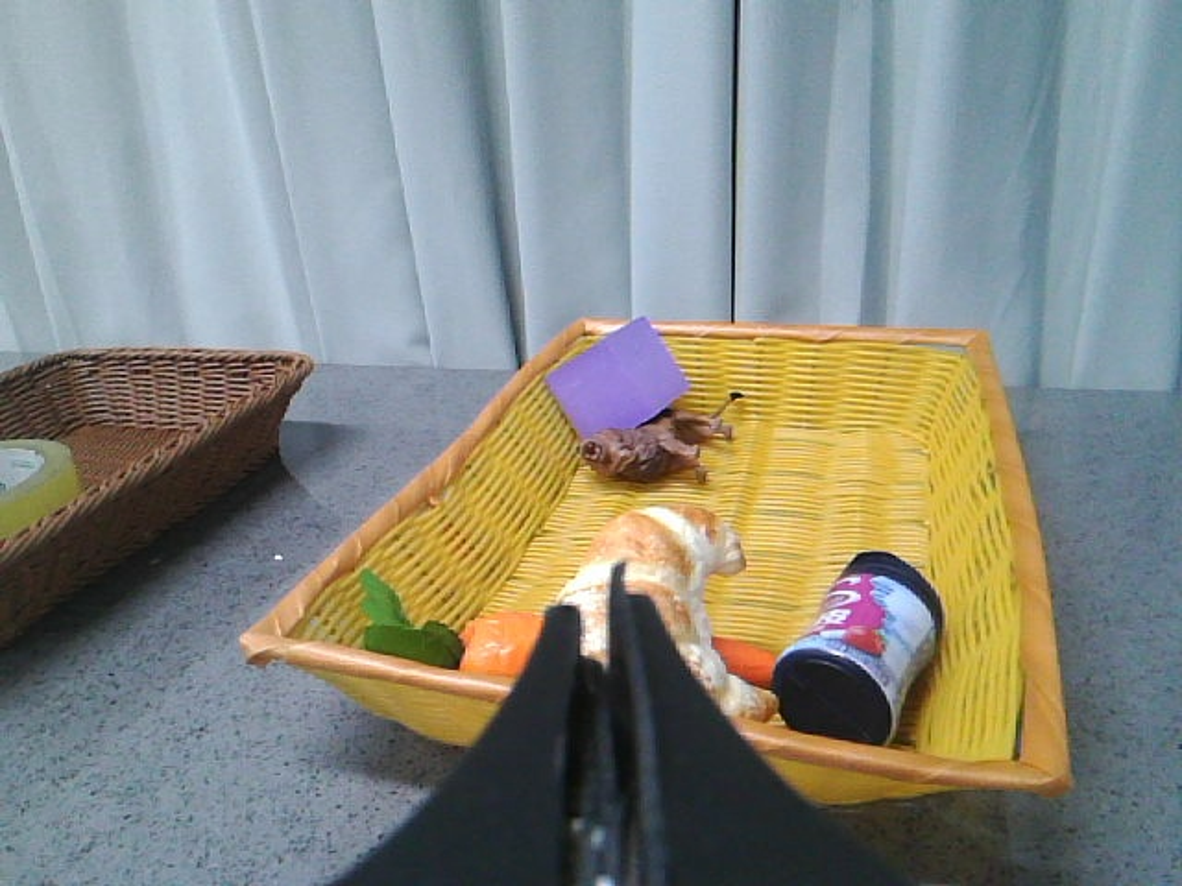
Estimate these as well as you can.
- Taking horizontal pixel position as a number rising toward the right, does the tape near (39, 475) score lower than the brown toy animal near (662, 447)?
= yes
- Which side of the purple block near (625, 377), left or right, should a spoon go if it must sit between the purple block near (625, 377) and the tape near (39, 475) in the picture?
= left
